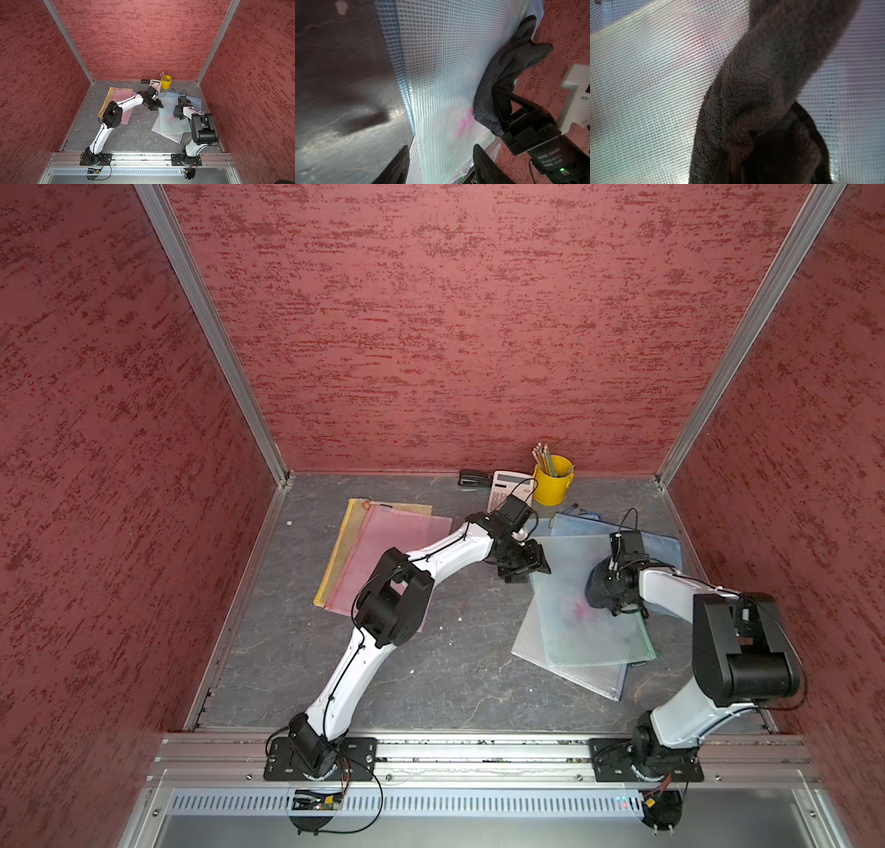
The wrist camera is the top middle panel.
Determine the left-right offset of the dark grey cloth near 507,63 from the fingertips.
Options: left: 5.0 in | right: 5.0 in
right: 5.0 in
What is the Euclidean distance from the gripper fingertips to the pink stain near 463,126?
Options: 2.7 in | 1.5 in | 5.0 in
5.0 in
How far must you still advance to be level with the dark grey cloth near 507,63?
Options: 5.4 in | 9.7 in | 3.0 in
5.4 in
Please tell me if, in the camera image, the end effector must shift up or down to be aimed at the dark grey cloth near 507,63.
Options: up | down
up
